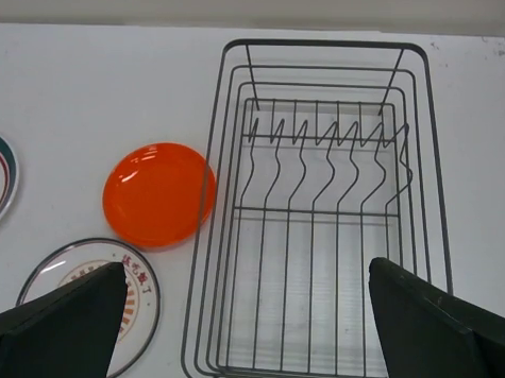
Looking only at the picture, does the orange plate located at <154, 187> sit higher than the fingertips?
Yep.
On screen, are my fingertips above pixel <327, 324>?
Yep.
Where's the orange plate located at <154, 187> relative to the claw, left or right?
Left.
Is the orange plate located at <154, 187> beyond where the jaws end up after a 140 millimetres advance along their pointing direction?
Yep.
